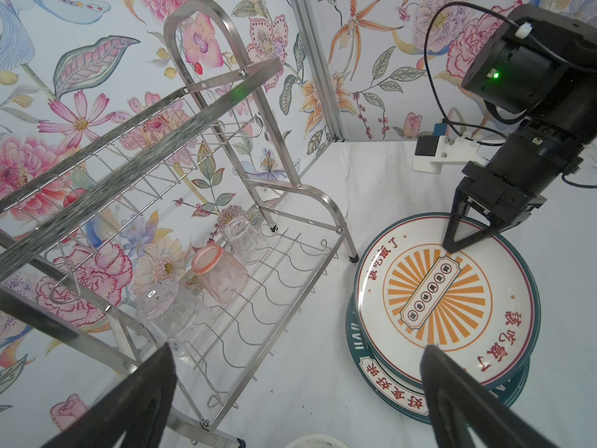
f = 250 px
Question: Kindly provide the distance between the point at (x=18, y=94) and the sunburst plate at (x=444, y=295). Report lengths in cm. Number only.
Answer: 64.9

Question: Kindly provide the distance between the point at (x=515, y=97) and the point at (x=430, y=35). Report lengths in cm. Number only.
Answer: 43.4

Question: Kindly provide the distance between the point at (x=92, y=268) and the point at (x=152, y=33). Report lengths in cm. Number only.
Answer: 42.7

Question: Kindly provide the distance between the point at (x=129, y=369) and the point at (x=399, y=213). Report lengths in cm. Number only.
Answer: 47.6

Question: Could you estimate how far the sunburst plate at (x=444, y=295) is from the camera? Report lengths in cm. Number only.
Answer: 31.3

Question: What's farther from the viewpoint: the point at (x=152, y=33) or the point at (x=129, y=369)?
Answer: point at (x=152, y=33)

